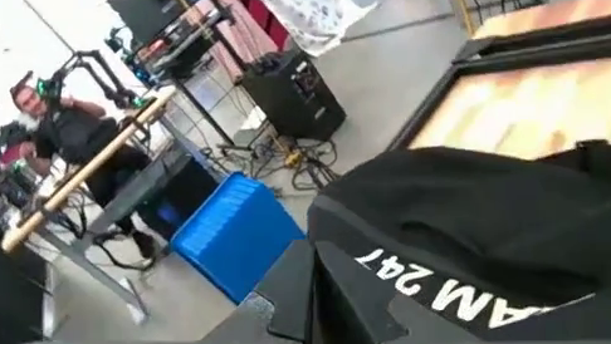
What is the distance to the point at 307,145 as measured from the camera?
9.329ft

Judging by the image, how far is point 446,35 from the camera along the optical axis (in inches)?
111.48

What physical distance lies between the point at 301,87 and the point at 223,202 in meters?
1.157

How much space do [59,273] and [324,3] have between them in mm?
3815

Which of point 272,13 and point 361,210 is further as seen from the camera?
point 272,13

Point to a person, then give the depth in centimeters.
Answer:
(60, 117), 250.0 centimeters

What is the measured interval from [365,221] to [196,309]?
2068 mm

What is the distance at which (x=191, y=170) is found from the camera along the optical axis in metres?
2.535

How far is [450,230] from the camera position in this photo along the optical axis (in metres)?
0.354

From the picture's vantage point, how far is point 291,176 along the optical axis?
2658 mm

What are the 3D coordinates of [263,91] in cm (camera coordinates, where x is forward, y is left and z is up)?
(276.9, 29.1, 54.7)

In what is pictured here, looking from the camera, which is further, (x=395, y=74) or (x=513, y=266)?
(x=395, y=74)

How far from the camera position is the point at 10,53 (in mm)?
3217

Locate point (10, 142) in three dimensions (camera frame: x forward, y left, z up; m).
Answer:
(2.586, 1.979, 0.200)

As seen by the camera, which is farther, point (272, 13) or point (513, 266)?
point (272, 13)

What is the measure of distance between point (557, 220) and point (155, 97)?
234.3 cm

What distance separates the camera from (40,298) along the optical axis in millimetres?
3436

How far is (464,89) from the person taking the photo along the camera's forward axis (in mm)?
686
